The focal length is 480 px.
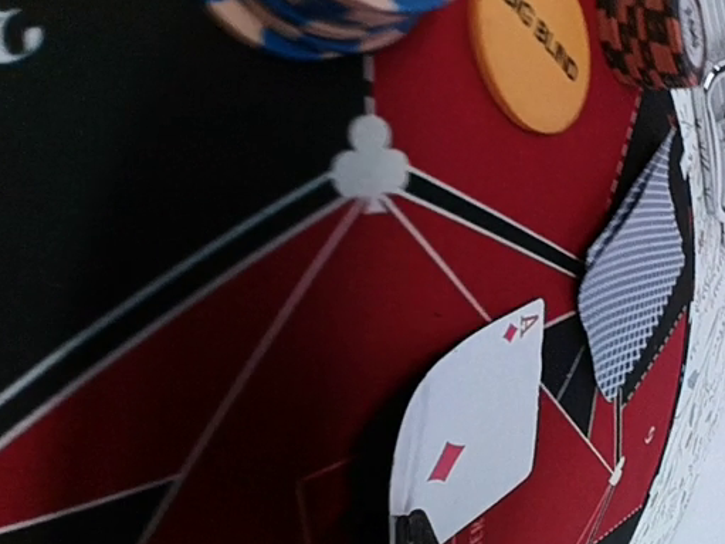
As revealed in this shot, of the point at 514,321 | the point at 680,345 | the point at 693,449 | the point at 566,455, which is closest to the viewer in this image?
the point at 514,321

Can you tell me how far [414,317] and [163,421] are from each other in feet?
0.17

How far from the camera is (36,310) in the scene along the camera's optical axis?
2.11 inches

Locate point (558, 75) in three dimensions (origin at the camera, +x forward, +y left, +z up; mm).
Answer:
(107, -48, 49)

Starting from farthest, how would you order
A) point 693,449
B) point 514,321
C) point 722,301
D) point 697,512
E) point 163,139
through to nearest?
point 697,512 > point 693,449 > point 722,301 > point 514,321 > point 163,139

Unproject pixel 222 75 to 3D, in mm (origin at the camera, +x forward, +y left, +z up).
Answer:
(64, 20, 28)

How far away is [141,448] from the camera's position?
65 millimetres

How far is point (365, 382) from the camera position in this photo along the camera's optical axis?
9.0cm

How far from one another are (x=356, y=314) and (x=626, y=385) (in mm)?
152

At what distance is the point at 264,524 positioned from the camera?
81 millimetres

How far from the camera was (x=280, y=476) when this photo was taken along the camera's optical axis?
0.08 metres

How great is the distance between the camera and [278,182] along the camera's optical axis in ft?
0.24

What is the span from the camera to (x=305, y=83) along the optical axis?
72 mm

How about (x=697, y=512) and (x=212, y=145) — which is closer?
(x=212, y=145)

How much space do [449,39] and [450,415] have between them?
80mm

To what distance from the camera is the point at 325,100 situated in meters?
0.07

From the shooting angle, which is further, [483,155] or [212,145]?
[483,155]

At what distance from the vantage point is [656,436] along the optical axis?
238 mm

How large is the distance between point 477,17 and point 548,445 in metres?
0.13

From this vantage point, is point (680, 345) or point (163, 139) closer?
point (163, 139)

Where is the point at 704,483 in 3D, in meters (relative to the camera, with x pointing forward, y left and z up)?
(0.425, -0.395, -0.246)

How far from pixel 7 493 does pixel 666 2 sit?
0.599 feet

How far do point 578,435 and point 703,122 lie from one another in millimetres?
178
